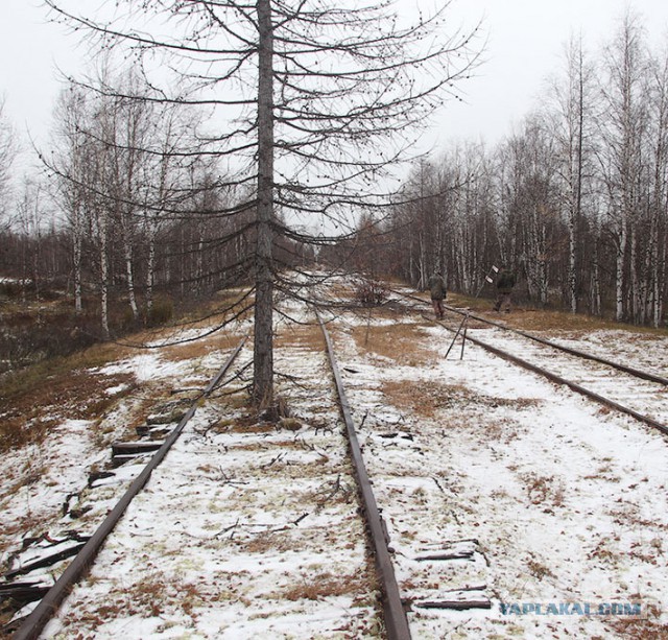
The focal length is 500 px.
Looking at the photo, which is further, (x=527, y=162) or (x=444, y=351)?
(x=527, y=162)

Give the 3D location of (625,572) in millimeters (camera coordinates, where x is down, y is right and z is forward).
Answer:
(1729, 1997, 3439)

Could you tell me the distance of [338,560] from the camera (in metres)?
3.37

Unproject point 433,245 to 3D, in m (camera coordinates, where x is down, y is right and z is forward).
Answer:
(-6.30, 8.47, 42.72)

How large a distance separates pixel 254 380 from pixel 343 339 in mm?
7270

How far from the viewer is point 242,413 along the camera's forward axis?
6.71m

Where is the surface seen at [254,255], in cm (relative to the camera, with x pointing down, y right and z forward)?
(-84, -103, 650)

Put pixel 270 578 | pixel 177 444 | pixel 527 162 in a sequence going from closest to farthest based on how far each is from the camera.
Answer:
1. pixel 270 578
2. pixel 177 444
3. pixel 527 162

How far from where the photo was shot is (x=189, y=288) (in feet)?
22.1

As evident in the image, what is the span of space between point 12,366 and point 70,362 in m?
3.32

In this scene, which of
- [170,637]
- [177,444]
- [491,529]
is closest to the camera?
[170,637]

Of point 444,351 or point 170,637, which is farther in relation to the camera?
point 444,351

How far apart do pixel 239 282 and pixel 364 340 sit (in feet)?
24.8

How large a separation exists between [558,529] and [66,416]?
25.4 feet

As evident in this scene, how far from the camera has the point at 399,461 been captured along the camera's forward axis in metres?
5.23

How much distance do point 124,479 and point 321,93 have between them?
513cm

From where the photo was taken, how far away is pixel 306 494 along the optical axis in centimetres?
439

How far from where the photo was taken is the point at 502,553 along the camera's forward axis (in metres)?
3.61

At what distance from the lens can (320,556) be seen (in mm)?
3426

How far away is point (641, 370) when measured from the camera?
30.8 ft

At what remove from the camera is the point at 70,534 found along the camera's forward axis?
394 cm

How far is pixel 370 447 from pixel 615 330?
12060 mm

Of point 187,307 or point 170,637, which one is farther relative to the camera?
point 187,307
